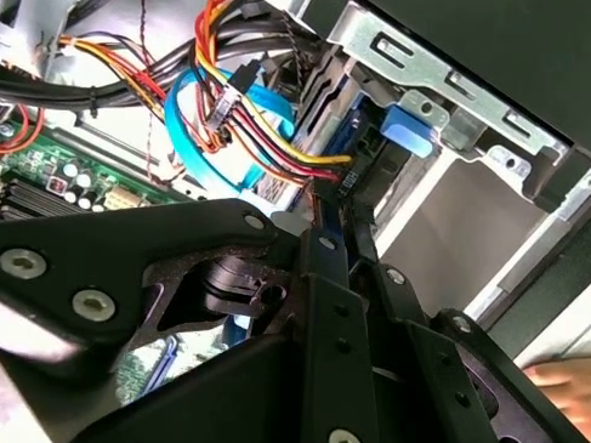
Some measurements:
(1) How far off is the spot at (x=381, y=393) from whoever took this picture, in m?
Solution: 0.087
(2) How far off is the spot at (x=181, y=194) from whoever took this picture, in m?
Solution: 0.323
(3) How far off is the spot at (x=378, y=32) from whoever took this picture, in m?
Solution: 0.133
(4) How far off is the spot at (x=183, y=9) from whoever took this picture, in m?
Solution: 0.278
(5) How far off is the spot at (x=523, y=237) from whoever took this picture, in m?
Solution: 0.174
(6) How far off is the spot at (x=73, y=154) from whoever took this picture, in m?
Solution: 0.304
